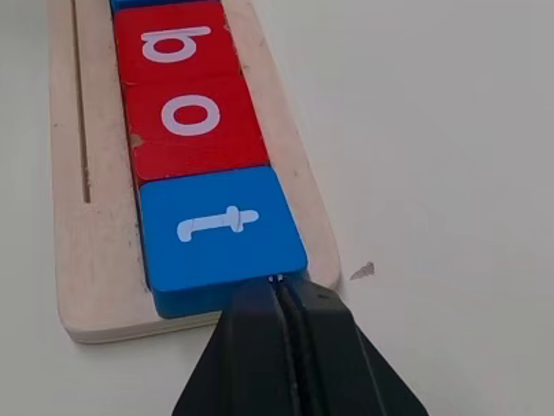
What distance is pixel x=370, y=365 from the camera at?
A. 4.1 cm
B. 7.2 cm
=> B. 7.2 cm
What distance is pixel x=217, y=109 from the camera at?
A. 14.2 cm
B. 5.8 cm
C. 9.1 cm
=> A. 14.2 cm
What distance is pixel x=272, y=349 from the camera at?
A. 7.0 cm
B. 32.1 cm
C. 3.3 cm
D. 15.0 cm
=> A. 7.0 cm
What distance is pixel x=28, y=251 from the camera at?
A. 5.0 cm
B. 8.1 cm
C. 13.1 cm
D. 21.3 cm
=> C. 13.1 cm
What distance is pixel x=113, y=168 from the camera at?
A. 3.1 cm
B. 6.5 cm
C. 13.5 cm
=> C. 13.5 cm
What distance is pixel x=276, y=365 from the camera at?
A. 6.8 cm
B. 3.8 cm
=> A. 6.8 cm
